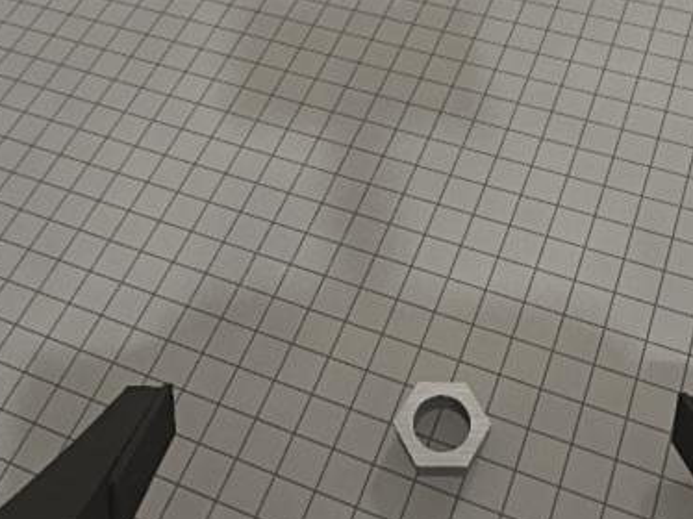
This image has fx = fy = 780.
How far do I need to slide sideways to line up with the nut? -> Right 5 mm
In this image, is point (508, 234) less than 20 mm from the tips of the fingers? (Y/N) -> N
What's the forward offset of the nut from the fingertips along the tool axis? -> 8 mm
